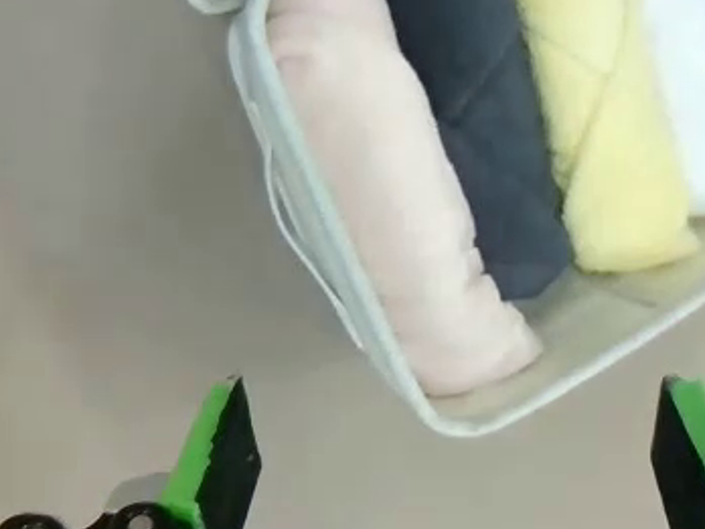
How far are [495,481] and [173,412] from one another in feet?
0.734

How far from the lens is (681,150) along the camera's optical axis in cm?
38.7

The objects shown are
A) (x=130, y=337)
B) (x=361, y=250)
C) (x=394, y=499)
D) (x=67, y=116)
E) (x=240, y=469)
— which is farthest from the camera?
(x=394, y=499)

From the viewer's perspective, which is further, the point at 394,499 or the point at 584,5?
the point at 394,499

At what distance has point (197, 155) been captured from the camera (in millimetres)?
402

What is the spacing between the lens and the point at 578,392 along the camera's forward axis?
0.496 m

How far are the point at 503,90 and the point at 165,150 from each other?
7.33 inches

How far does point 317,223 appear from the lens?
314mm

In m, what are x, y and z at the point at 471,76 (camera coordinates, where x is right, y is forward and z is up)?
(0.057, 0.348, 0.092)

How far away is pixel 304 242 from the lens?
1.326ft

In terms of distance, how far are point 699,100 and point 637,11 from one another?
0.065 m

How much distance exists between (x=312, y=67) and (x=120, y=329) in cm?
19.4

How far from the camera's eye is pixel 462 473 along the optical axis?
1.592 ft

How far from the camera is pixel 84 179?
15.35 inches

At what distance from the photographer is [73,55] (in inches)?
14.73

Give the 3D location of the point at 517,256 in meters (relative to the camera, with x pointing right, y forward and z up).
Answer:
(0.086, 0.378, 0.004)

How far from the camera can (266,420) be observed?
0.444 meters

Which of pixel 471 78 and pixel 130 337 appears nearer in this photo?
pixel 471 78

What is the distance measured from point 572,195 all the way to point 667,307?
0.273 feet

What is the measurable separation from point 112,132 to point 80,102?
0.082 feet

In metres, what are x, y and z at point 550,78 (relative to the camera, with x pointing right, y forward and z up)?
(0.102, 0.364, 0.097)

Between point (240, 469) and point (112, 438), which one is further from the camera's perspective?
point (112, 438)

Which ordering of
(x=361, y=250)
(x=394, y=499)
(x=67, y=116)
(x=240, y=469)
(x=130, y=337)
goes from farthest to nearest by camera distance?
(x=394, y=499)
(x=130, y=337)
(x=67, y=116)
(x=361, y=250)
(x=240, y=469)
